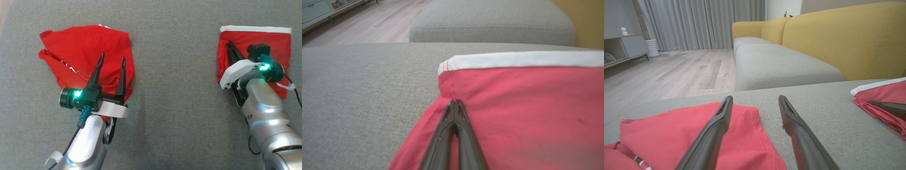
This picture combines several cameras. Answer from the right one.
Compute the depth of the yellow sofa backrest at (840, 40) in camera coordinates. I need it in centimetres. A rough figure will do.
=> 68 cm
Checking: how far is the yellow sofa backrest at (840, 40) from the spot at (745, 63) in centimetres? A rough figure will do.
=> 58 cm
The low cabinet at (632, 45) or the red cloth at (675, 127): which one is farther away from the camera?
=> the low cabinet
